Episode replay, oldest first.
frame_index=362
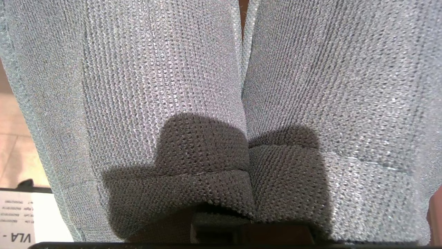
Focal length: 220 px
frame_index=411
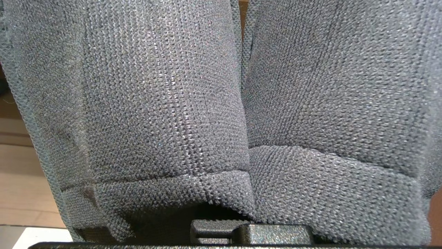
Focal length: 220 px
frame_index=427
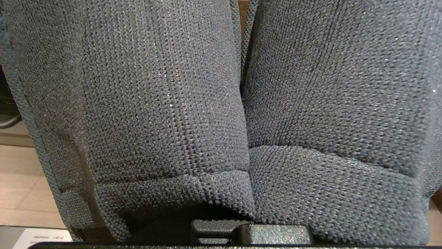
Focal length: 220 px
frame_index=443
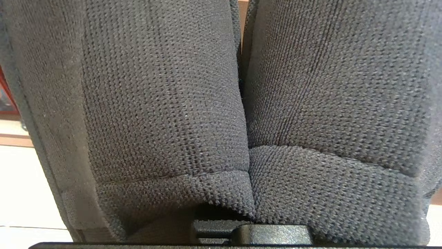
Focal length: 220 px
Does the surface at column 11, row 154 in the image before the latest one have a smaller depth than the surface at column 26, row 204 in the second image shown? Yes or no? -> no
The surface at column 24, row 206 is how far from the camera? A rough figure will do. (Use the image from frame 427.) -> 72 centimeters
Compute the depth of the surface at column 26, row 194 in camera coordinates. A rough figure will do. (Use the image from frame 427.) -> 75 centimeters
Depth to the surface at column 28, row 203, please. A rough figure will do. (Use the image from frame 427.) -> 73 centimeters
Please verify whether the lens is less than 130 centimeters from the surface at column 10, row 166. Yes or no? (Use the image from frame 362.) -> yes
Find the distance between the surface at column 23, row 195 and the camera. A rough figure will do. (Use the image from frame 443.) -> 75 centimeters
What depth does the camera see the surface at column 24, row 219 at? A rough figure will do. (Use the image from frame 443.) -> 69 centimeters
